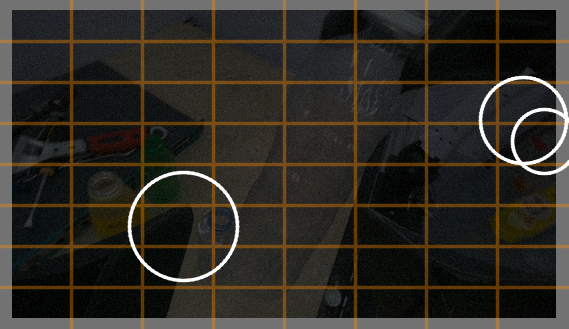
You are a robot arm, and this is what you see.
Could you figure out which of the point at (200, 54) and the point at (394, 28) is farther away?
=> point at (200, 54)
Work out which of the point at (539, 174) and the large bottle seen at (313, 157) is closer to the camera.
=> large bottle seen at (313, 157)
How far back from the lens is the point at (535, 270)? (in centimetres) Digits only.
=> 63
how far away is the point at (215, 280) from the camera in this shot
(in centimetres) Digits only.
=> 45
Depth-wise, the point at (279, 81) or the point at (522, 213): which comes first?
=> point at (522, 213)
